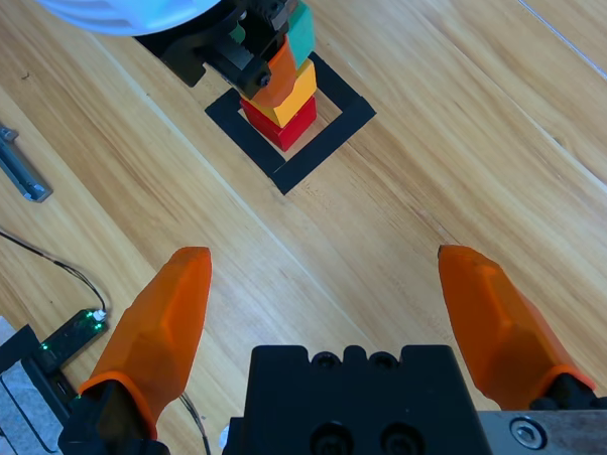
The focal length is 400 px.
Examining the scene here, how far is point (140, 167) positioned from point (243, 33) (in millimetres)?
203

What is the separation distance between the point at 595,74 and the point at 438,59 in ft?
0.414

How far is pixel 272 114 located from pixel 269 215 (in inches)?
3.39

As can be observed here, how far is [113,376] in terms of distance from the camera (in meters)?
0.083

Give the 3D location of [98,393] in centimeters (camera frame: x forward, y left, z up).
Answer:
(8.2, 4.3, -3.5)

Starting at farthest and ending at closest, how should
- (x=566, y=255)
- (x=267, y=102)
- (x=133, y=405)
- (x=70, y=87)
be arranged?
(x=70, y=87), (x=566, y=255), (x=267, y=102), (x=133, y=405)

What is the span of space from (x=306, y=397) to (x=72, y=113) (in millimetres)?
367

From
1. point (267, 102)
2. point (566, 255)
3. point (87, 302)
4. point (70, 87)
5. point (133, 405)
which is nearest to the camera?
point (133, 405)

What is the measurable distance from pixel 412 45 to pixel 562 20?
0.407 feet

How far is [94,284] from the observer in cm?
32.5

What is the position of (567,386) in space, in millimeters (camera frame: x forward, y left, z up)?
(83, -57, -35)

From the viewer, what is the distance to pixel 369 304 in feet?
1.006

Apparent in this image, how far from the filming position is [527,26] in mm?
327

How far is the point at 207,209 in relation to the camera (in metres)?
0.327

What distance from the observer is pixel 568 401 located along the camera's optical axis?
81 mm

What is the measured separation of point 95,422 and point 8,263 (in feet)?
1.091

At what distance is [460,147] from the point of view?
318 millimetres

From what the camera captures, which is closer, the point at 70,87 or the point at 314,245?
the point at 314,245

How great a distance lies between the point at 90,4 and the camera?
4.04 inches

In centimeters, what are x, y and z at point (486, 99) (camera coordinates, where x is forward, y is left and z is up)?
(32.1, -15.0, 10.5)

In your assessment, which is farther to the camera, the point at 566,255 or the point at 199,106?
the point at 199,106

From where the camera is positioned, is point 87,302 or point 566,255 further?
point 87,302

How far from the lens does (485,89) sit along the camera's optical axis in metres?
0.322
